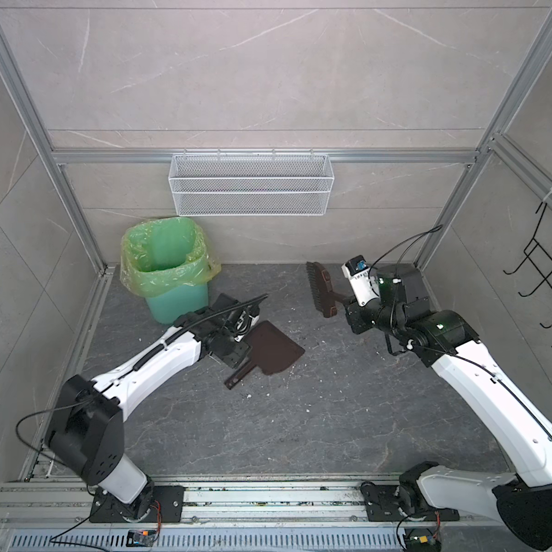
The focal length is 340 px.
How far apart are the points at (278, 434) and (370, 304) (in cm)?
42.7
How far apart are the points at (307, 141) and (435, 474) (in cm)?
83.1
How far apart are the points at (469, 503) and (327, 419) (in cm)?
36.9
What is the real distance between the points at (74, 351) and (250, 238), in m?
0.686
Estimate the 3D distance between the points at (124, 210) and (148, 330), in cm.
39.1
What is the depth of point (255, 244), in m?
1.217
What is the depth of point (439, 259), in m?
1.195
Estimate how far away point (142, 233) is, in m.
0.967
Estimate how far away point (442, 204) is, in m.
1.083
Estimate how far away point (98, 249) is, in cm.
120.2
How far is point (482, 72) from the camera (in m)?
0.797
